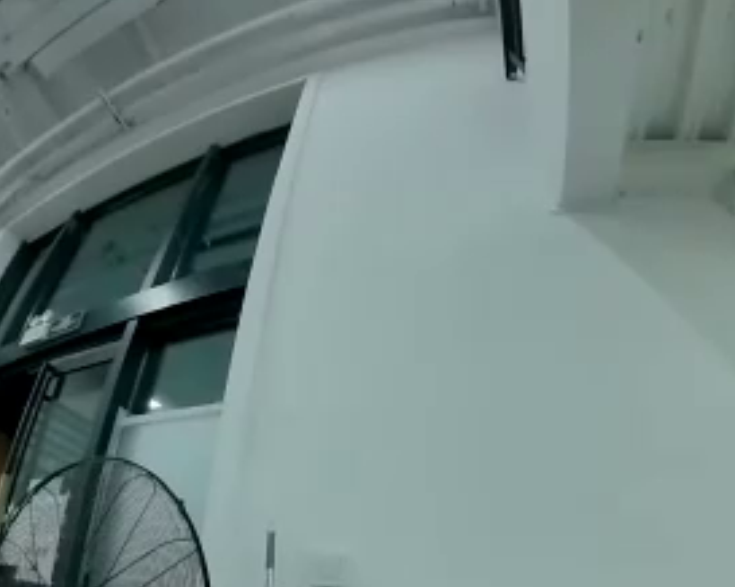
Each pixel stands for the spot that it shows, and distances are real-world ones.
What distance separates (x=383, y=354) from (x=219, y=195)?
2.290 meters

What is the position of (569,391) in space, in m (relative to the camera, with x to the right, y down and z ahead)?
(0.506, 0.219, 0.935)

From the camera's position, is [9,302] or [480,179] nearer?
[480,179]

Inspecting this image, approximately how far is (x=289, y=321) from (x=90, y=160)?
3.437 metres

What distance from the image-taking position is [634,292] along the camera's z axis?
1.098m

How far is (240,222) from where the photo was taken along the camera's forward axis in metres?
2.564

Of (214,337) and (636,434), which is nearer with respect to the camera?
(636,434)

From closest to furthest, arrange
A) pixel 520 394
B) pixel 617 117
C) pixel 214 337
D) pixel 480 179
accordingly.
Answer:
pixel 520 394, pixel 617 117, pixel 480 179, pixel 214 337

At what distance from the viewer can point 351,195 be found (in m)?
1.758

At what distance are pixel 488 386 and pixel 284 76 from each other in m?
3.014

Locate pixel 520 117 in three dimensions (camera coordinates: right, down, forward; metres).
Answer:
(0.701, -0.856, 1.915)

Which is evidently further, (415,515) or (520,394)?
(520,394)

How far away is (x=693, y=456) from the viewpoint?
742 mm

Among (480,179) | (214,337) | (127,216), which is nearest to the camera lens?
(480,179)

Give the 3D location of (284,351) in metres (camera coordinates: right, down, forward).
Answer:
(-0.261, 0.173, 1.258)

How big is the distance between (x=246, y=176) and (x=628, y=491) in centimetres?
298.9

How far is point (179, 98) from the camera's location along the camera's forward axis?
3.273 meters

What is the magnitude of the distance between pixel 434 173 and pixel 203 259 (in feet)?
4.702

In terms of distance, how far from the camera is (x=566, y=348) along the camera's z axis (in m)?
1.022

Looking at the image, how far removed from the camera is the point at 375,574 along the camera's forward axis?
735mm

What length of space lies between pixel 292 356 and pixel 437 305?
0.466 m

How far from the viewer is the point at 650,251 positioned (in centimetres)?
118.9

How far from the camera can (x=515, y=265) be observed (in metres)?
1.264
